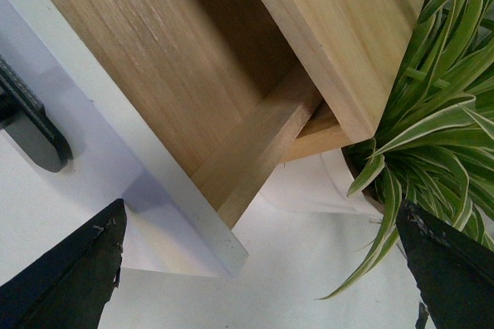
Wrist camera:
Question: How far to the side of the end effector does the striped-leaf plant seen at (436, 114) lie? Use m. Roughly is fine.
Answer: Right by 0.10 metres.

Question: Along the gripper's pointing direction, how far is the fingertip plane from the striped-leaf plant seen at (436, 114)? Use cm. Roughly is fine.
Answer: Approx. 7 centimetres.

